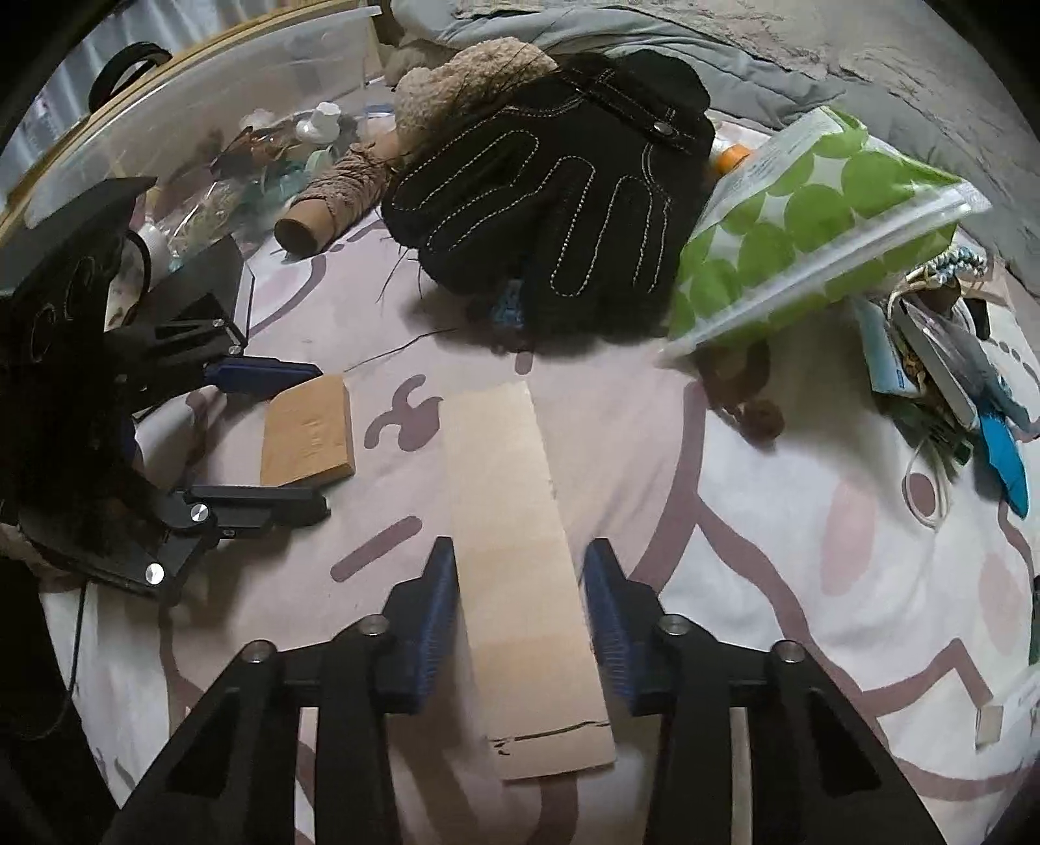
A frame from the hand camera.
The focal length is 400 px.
Query: Give me the width of the plank, please. (in centimetres)
Result: around 3.1 cm
Query: Compute the depth of the plank in camera coordinates. (in centimetres)
Result: around 10.9 cm
